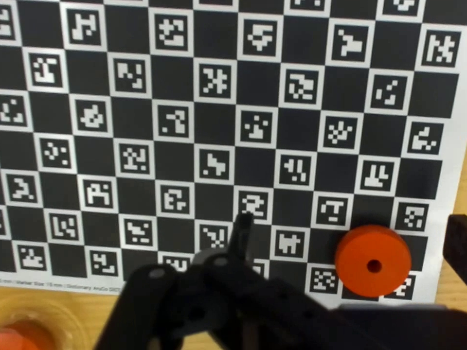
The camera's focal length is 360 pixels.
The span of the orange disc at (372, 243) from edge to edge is 0.038 metres.
